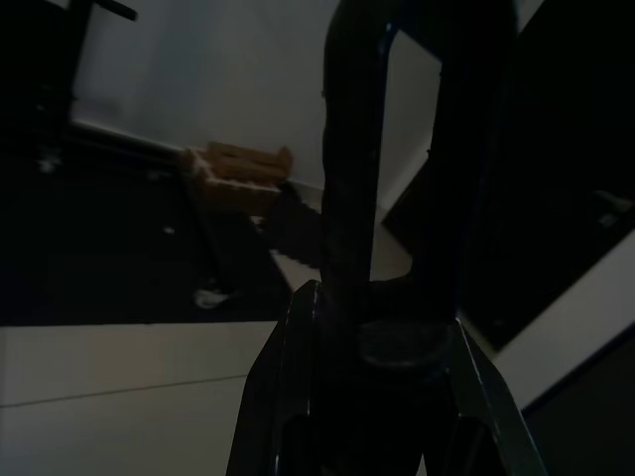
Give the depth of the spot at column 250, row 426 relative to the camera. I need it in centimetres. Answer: ~6.3 centimetres
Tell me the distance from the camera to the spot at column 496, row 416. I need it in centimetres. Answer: ~6.3 centimetres
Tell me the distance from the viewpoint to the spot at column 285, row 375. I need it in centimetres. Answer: ~6.9 centimetres
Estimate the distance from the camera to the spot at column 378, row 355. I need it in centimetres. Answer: ~6.7 centimetres
